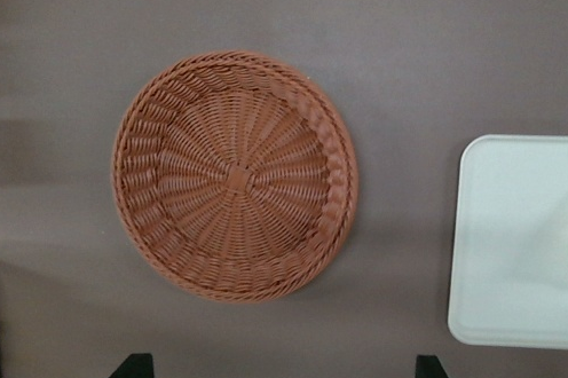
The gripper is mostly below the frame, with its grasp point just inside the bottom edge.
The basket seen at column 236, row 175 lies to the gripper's left.
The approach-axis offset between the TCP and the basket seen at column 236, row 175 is 399 mm.
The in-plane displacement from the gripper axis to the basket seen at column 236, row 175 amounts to 91 mm to the left and 39 mm up.
